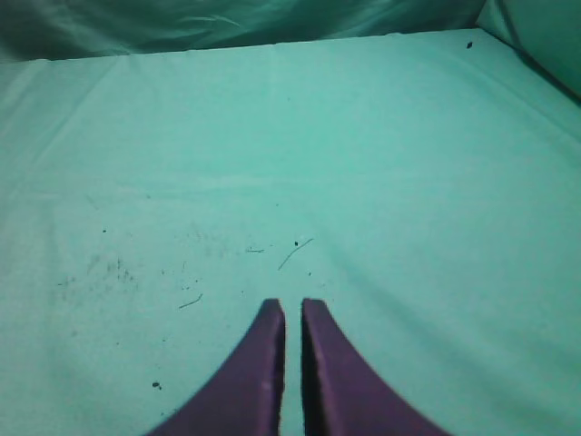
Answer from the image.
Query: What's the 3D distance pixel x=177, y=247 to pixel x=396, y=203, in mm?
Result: 176 mm
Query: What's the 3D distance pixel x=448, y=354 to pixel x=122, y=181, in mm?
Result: 317 mm
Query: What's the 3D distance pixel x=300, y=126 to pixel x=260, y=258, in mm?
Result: 193 mm
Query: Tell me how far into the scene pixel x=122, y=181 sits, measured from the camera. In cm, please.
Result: 42 cm
